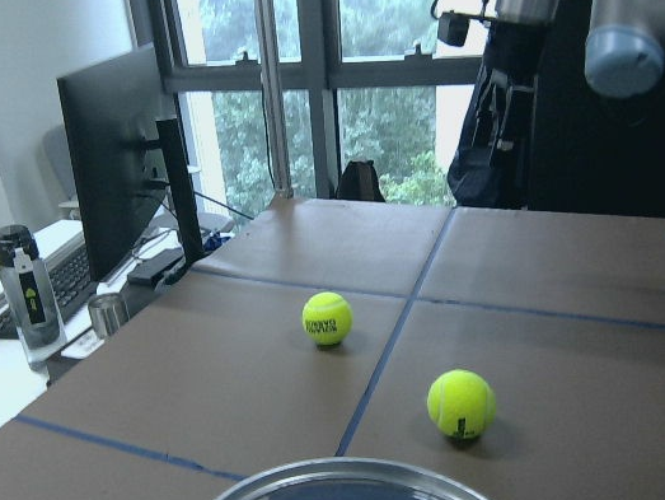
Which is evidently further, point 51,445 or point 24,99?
point 24,99

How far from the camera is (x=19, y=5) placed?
82.54 inches

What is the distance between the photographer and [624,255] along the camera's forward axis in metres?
0.99

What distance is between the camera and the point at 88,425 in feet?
2.19

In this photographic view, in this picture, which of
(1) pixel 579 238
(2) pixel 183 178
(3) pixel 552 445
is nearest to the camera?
(3) pixel 552 445

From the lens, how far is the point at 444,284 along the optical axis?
933mm

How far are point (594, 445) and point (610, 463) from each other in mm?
26

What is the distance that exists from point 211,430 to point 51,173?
6.312 ft

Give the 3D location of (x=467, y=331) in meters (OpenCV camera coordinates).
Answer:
(0.183, 0.111, 0.807)

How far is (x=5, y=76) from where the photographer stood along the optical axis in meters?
2.05

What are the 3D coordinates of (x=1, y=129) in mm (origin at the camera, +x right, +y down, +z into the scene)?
(-1157, -423, 2042)

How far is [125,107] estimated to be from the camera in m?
1.05

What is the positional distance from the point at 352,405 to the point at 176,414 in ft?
0.67

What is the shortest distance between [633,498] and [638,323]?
322 mm

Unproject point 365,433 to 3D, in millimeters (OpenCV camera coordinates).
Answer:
(36, 197, 634)

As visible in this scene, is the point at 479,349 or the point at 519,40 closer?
the point at 519,40

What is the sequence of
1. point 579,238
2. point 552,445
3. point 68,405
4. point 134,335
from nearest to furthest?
point 552,445 → point 68,405 → point 134,335 → point 579,238

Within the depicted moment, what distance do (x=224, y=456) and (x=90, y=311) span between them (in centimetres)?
41.0

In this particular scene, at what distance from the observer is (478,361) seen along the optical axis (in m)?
0.74

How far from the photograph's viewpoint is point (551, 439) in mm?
608

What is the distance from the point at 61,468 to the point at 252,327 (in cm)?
31.6

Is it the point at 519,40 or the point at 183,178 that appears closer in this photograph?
the point at 519,40

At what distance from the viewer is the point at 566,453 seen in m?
0.59
